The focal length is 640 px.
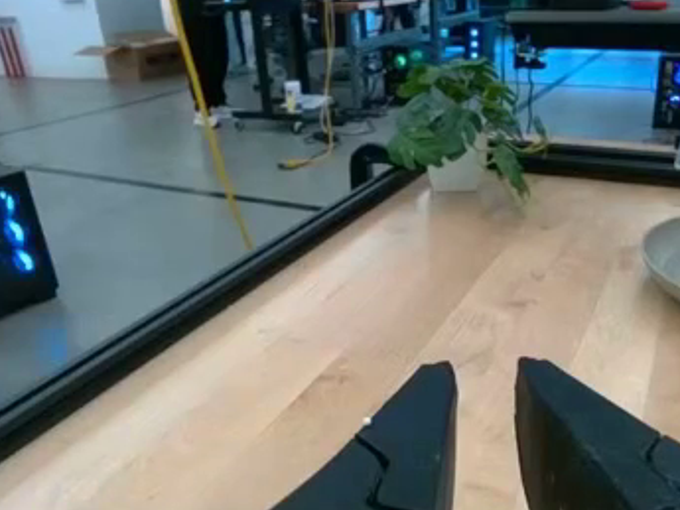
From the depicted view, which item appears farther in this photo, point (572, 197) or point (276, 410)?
point (572, 197)

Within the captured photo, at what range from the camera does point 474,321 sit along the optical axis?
44.4 cm

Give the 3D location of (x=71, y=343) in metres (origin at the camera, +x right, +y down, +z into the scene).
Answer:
(-0.851, 0.286, 2.159)

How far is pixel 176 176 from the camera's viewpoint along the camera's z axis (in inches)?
147.04

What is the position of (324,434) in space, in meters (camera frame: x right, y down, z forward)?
(-0.008, 0.099, 0.353)

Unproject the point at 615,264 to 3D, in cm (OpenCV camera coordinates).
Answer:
(22.5, 0.8, 49.7)

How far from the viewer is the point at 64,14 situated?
19.157 feet

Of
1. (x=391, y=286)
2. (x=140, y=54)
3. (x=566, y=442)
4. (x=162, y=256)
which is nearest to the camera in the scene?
(x=566, y=442)

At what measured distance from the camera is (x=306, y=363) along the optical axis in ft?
1.370

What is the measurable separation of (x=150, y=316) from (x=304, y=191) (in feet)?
9.455

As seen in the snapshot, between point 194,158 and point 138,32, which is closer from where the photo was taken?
point 194,158

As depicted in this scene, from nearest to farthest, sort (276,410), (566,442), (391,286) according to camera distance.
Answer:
(566,442) → (276,410) → (391,286)

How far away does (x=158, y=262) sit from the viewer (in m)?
2.673

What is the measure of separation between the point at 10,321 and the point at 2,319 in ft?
0.159

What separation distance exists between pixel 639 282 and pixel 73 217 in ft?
10.397

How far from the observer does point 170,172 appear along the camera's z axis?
3824 mm

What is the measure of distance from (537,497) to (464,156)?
58.4 centimetres

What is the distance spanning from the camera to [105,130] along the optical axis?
4878 millimetres

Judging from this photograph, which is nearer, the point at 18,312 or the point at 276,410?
the point at 276,410

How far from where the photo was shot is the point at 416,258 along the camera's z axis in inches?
21.51

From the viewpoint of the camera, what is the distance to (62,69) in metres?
6.068

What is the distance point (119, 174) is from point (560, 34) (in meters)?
3.204

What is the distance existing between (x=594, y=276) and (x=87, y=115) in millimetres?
5462
